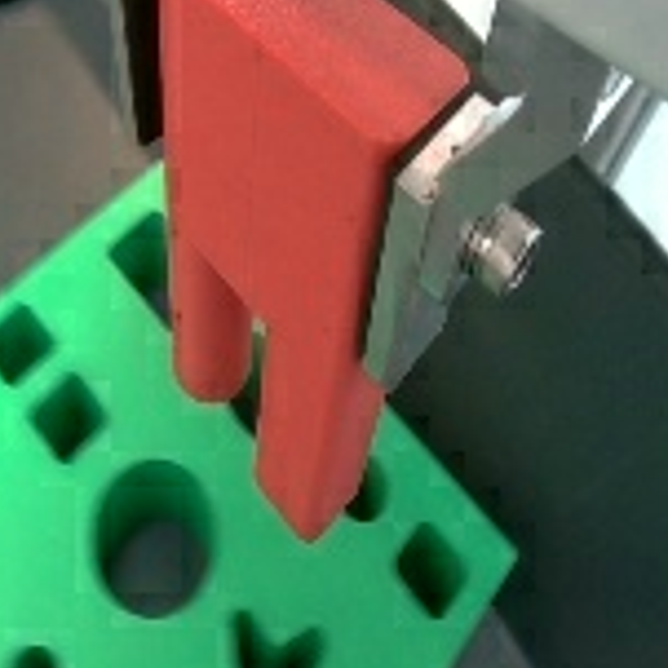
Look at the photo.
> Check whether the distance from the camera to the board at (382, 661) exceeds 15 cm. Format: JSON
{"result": true}
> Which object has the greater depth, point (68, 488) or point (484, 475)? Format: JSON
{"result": "point (484, 475)"}
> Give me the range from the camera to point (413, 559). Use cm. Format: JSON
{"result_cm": 32.9}
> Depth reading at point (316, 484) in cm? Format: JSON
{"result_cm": 17.1}
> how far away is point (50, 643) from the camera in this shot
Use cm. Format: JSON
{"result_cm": 25.2}
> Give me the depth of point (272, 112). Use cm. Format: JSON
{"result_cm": 12.4}
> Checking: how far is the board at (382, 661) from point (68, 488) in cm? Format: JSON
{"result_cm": 13.9}
